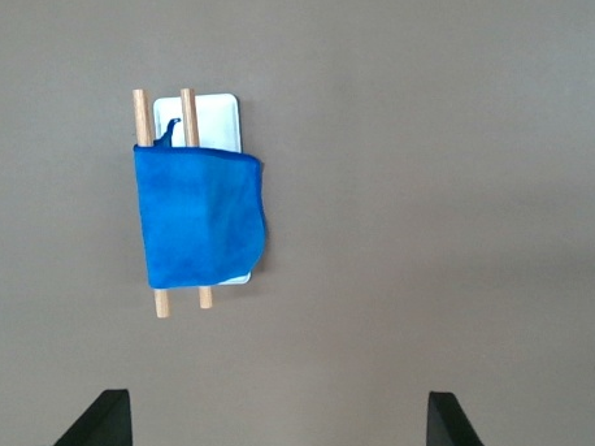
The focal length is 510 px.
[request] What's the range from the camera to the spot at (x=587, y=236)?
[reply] approximately 0.613 meters
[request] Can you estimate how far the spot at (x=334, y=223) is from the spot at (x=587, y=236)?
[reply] approximately 0.316 meters
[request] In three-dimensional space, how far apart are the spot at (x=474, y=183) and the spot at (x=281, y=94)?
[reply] approximately 0.265 meters
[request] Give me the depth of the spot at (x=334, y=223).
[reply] approximately 0.646 meters
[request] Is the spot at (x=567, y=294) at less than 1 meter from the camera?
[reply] yes
